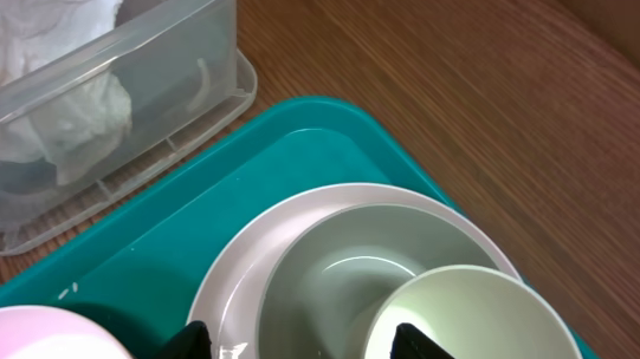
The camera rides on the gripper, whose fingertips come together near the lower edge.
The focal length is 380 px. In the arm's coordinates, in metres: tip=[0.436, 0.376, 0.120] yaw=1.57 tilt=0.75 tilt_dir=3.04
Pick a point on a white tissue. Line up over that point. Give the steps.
White tissue: at (17, 28)
Where the gripper would land: (282, 336)
Error right in the image ≈ -0.154 m
Error up in the image ≈ 0.162 m
Image right, in the arm's axes = (cos(yaw), sin(yaw)) = (cos(1.57), sin(1.57)) = (0.001, 1.000)
Image up, in the arm's axes = (-sin(yaw), cos(yaw)) = (-1.000, 0.001)
Move = error right × image right + error up × image up = -0.154 × (0.001, 1.000) + 0.162 × (-1.000, 0.001) = (-0.162, -0.154) m
Target = tip + move = (0.436, 0.376) + (-0.162, -0.154) = (0.274, 0.222) m
Length of the move = √((-0.162)² + (-0.154)²) = 0.224 m
Already lined up (within 0.02 m)? 0.224 ≥ 0.02, so no
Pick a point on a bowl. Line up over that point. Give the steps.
Bowl: at (377, 243)
Where the gripper would land: (282, 336)
Error right in the image ≈ 0.050 m
Error up in the image ≈ 0.046 m
Image right, in the arm's axes = (cos(yaw), sin(yaw)) = (cos(1.57), sin(1.57)) = (0.001, 1.000)
Image up, in the arm's axes = (-sin(yaw), cos(yaw)) = (-1.000, 0.001)
Move = error right × image right + error up × image up = 0.050 × (0.001, 1.000) + 0.046 × (-1.000, 0.001) = (-0.046, 0.050) m
Target = tip + move = (0.436, 0.376) + (-0.046, 0.050) = (0.390, 0.426) m
Length of the move = √((-0.046)² + 0.050²) = 0.068 m
Already lined up (within 0.02 m)? 0.068 ≥ 0.02, so no
